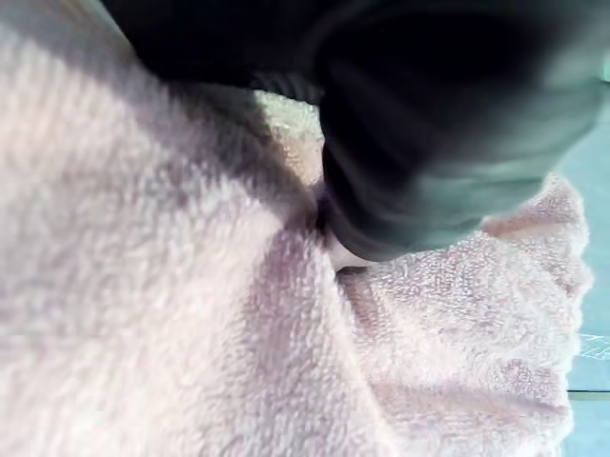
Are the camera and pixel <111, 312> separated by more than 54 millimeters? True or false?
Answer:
true
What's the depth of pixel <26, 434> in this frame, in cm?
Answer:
6.2 centimeters
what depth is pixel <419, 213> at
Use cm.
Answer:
7.2 centimeters
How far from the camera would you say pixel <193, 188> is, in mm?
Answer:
83 millimeters
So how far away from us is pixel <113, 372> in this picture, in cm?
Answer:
7.2 centimeters
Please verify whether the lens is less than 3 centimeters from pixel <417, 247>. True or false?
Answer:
false
